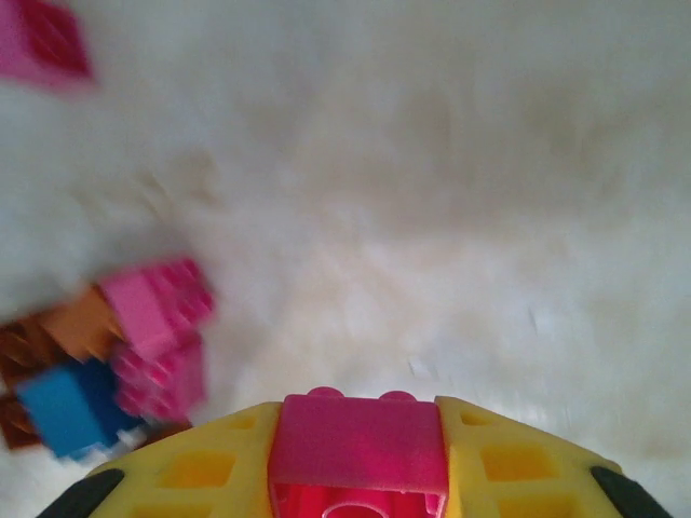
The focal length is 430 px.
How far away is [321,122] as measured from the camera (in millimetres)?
167

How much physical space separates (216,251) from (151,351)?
0.160 ft

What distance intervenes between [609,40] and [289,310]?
15.4cm

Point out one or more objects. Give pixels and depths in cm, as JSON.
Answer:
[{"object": "pink brick", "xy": [356, 432], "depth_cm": 7.3}]

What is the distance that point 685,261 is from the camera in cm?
14.8

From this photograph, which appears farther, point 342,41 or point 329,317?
point 329,317

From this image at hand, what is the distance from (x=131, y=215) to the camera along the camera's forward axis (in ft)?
0.63

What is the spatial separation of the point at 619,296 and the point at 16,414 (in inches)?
10.58

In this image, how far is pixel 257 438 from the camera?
0.237 feet

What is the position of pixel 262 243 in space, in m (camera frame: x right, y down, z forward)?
(-0.035, -0.009, 0.182)

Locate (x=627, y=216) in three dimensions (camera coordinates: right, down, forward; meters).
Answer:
(0.100, -0.017, 0.149)

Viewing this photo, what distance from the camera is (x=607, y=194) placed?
0.491ft

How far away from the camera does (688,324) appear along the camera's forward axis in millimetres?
151

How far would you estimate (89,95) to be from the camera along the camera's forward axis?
187mm

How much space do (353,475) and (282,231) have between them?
124 millimetres

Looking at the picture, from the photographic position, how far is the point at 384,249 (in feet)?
0.56

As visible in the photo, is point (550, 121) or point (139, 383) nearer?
point (550, 121)
